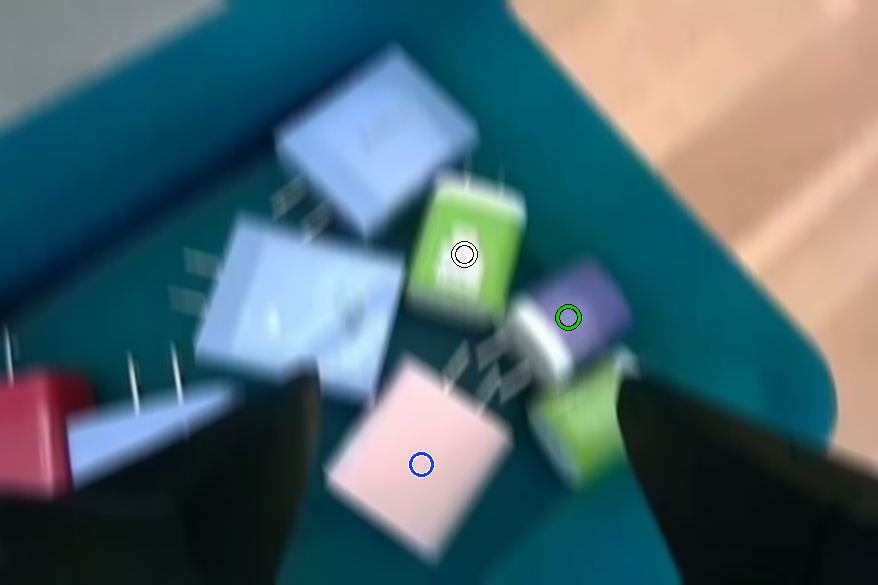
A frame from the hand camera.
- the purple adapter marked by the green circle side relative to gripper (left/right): right
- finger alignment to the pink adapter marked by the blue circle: left: 0.9cm and down: 4.4cm
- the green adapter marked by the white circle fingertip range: 6.8cm
